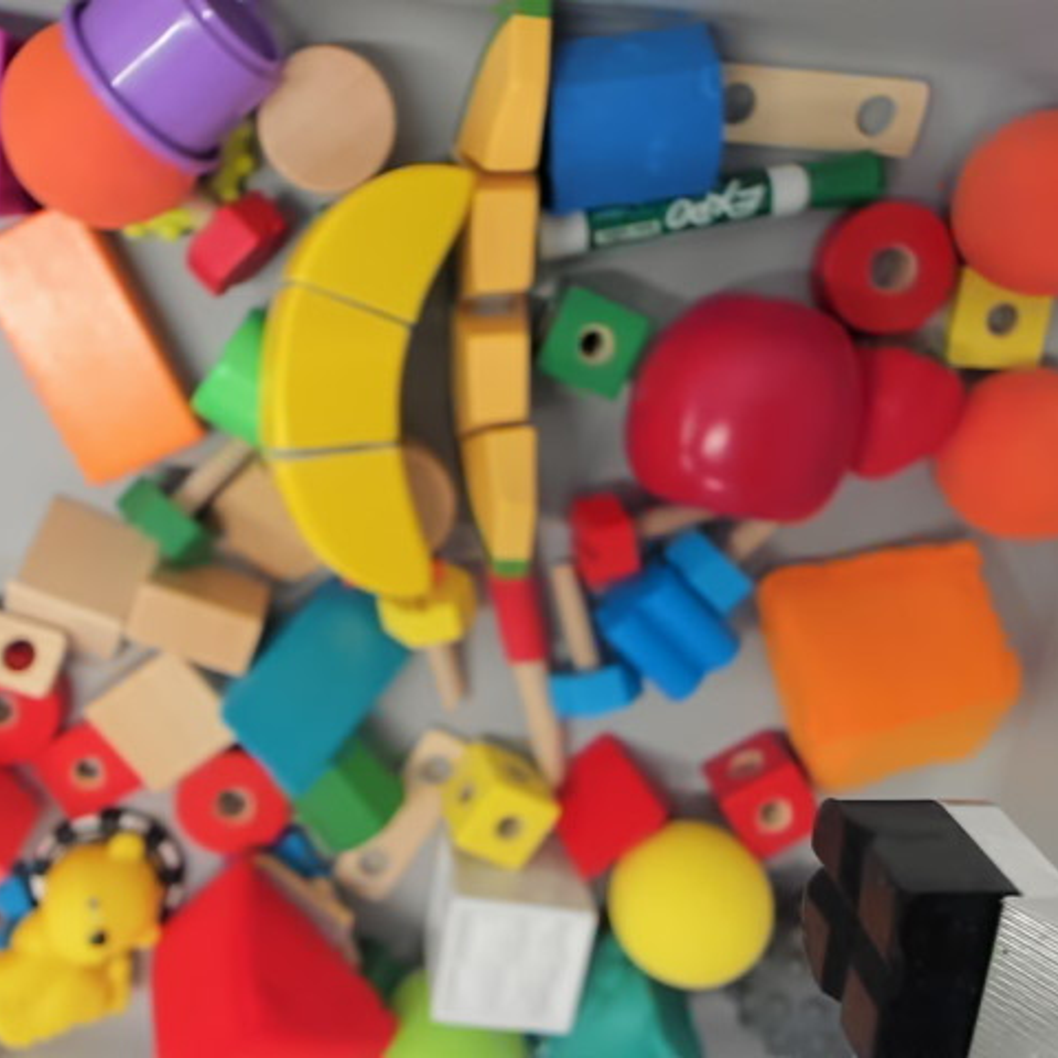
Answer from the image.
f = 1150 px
Prompt: Does the teal block seen at <329, 662> measure less than 0.03 m from side to side? Write 1 for yes and 0 for no.
Response: 0

Prompt: Check whether the width of the red block seen at <613, 805> is under 0.05 m. Write 1 for yes and 0 for no.
Response: 1

Prompt: Can you estimate how long the teal block seen at <329, 662> is? Use a full sentence.
Response: The overall length of the teal block seen at <329, 662> works out to 0.069 m.

